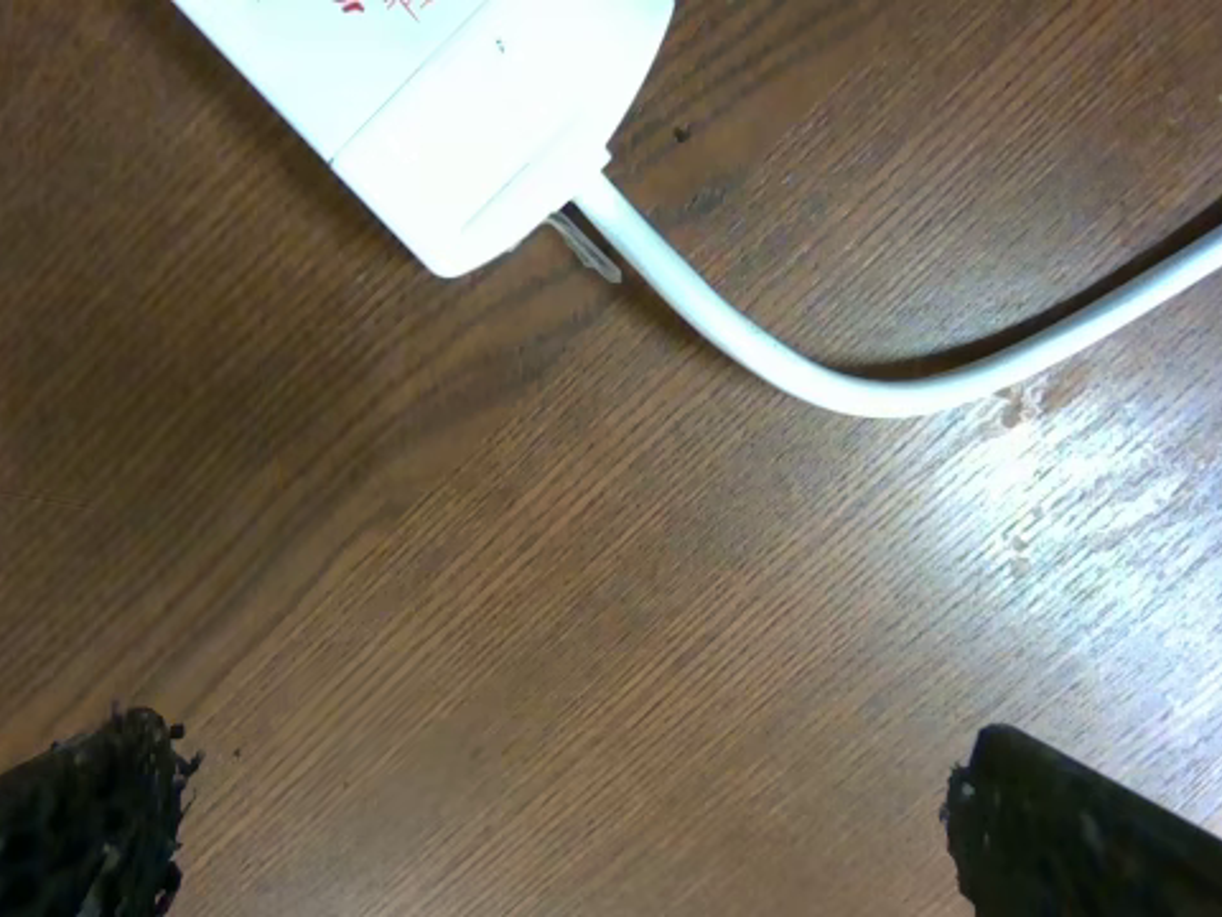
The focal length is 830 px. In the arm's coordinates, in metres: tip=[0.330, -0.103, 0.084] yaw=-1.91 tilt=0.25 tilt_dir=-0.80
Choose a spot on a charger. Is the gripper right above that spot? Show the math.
Charger: at (456, 100)
Spot straight below the gripper: (531, 525)
Offset right in the image ≈ -0.014 m
Offset up in the image ≈ 0.084 m
Image right, in the arm's axes = (cos(yaw), sin(yaw)) = (cos(-1.91), sin(-1.91)) = (-0.333, -0.943)
Image up, in the arm's axes = (-sin(yaw), cos(yaw)) = (0.943, -0.333)
Move = offset right × image right + offset up × image up = -0.014 × (-0.333, -0.943) + 0.084 × (0.943, -0.333) = (0.084, -0.015) m
New position = tip + move = (0.330, -0.103) + (0.084, -0.015) = (0.414, -0.118) m
Distance to move = √(0.084² + (-0.015)²) = 0.085 m
Lined up (within 0.02 m)? 0.085 ≥ 0.02, so no
